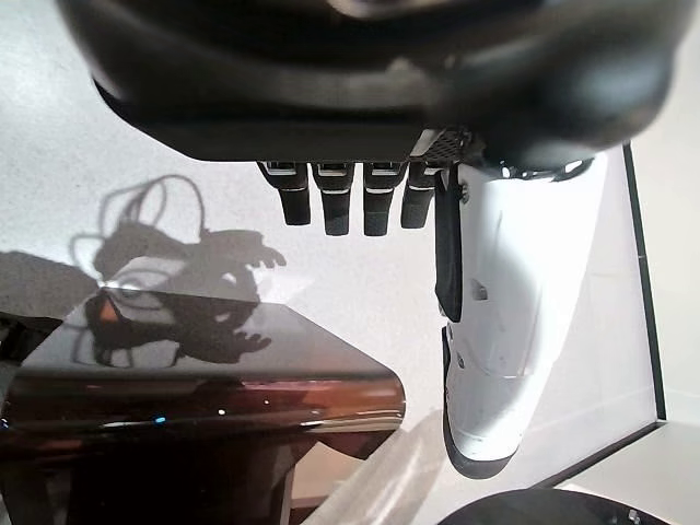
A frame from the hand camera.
distance camera point 664,442
I need it in centimeters. Roughly is fine. Tell me briefly. It's roughly 115 cm from the lens.
Relative to the camera, is point 654,343 nearer than point 431,478? no
Is point 389,299 out past 36 cm from the camera? yes
does point 613,181 sit further than 92 cm away from the lens yes
If you stretched a string from point 654,343 straight to point 431,478, how long would it be? I need it in centimeters. Roughly is fine. Tell me briefly. Approximately 116 cm.
how far apart point 389,299 and point 290,301
I need it in centimeters. Roughly is fine. Tell me briefly. Straight line: 23 cm.
Say the depth of point 567,446. I need it in centimeters. Roughly is fine. Tell me briefly. Looks like 102 cm.
Camera distance of point 290,301? I need it in centimeters. Roughly is fine. Tell me briefly. 66 cm or so.
